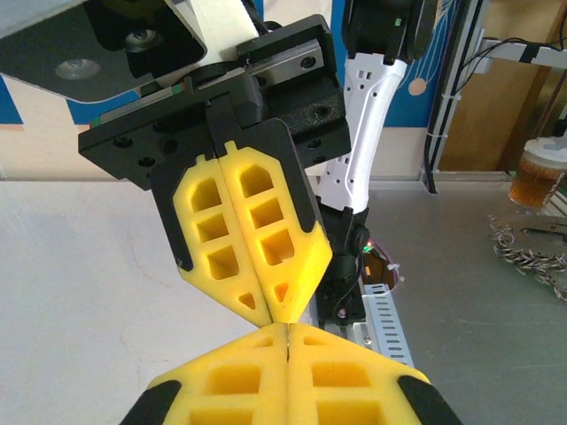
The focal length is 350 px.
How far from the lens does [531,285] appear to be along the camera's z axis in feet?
1.830

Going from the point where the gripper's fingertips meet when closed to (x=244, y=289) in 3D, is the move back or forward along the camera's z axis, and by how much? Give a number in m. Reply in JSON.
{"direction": "forward", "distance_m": 0.021}

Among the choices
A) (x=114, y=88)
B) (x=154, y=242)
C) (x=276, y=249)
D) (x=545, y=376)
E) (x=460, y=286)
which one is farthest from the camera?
(x=154, y=242)

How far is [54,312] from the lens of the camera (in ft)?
1.676

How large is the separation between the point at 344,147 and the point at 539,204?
745 millimetres

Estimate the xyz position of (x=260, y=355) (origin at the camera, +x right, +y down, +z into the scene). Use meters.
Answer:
(-0.005, 0.030, 0.073)

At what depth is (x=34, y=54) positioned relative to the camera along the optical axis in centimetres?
7.4

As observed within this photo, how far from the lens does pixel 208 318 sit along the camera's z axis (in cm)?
50.6

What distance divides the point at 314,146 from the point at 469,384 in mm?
423

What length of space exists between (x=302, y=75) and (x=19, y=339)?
0.553m

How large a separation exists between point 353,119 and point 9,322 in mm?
558

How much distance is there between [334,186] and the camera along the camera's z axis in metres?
0.462

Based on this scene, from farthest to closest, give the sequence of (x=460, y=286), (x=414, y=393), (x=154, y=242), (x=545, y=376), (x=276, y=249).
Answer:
(x=154, y=242), (x=460, y=286), (x=545, y=376), (x=276, y=249), (x=414, y=393)

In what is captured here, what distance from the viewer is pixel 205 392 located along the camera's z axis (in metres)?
0.063

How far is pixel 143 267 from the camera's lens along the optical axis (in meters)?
0.586

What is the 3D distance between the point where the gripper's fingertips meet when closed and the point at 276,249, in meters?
0.034

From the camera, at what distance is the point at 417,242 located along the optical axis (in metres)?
0.643

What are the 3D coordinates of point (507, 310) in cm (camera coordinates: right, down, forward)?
(33.5, 14.8, 51.8)

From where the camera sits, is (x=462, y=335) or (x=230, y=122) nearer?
(x=230, y=122)

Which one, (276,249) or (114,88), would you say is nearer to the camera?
(114,88)

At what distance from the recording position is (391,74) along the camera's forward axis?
15.61 inches

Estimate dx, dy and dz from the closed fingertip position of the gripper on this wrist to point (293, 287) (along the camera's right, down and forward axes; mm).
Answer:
(2, -11, 19)

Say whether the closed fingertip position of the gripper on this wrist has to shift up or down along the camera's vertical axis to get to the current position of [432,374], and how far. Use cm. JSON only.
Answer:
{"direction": "down", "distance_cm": 17.2}

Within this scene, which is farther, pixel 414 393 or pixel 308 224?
pixel 308 224

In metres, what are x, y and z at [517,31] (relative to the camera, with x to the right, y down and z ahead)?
(0.535, -0.414, 0.789)

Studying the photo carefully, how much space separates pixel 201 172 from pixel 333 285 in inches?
17.50

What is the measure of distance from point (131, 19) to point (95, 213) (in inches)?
28.47
